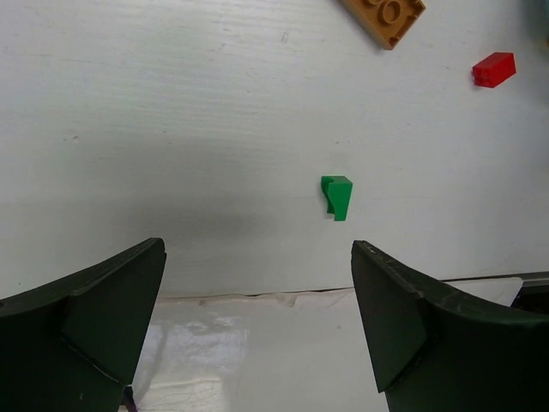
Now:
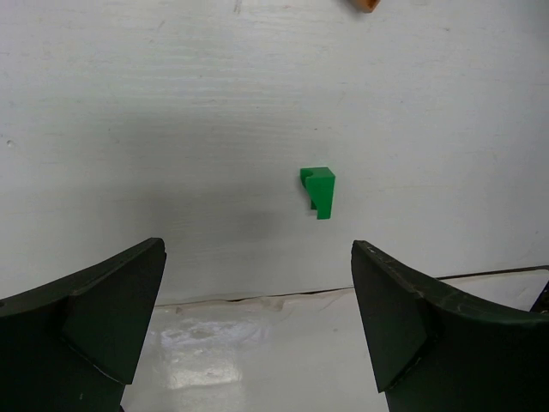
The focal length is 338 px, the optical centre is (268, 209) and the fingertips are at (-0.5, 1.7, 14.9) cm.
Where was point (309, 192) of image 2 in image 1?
[328, 196]
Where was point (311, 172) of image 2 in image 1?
[332, 179]
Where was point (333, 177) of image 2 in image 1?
[350, 184]
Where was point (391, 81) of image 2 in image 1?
[402, 106]
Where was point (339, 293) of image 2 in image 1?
[345, 291]
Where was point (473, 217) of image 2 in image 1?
[464, 226]
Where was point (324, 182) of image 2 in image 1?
[342, 188]
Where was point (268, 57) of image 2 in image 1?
[302, 81]
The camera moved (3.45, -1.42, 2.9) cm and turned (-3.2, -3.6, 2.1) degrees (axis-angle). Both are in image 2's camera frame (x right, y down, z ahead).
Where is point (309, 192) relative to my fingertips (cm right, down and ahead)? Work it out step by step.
Match in image 1: (328, 196)
Lens distortion: small
Without the rotation = (328, 196) rotated by (3.2, 3.6, -2.1) degrees = (350, 174)
Parallax in x = 350 - 309 = 41 px
Pixels from centre = 350 - 268 = 82 px
Depth = (focal length × move right - pixels from centre × move ahead) / parallax = (338 × 3.45 - 82 × 2.9) / 41 = (1166.1 - 237.8) / 41 = 928.3 / 41 = 22.6 cm
Right of the camera = (x - centre x) × depth / focal length = (309 - 268) × 22.6 / 338 = 2.7 cm
Down from the camera = (y - centre y) × depth / focal length = (192 - 209) × 22.6 / 338 = -1.1 cm
From the fingertips = (right, down, depth) - fingertips = (2.7, -1.1, 22.6) - (-0.5, 1.7, 14.9) = (3.2, -2.8, 7.7) cm
Is that point where the fingertips would close? no
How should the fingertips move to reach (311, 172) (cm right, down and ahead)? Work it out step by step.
Match in image 1: (332, 179)
Lens distortion: small
Without the rotation = (332, 179) rotated by (3.2, 3.6, -2.1) degrees = (353, 157)
Parallax in x = 353 - 311 = 42 px
Pixels from centre = 353 - 268 = 85 px
Depth = (focal length × move right - pixels from centre × move ahead) / parallax = (338 × 3.45 - 85 × 2.9) / 42 = (1166.1 - 246.5) / 42 = 919.6 / 42 = 21.9 cm
Right of the camera = (x - centre x) × depth / focal length = (311 - 268) × 21.9 / 338 = 2.8 cm
Down from the camera = (y - centre y) × depth / focal length = (172 - 209) × 21.9 / 338 = -2.4 cm
From the fingertips = (right, down, depth) - fingertips = (2.8, -2.4, 21.9) - (-0.5, 1.7, 14.9) = (3.3, -4.1, 7.0) cm
Is that point where the fingertips would close? no
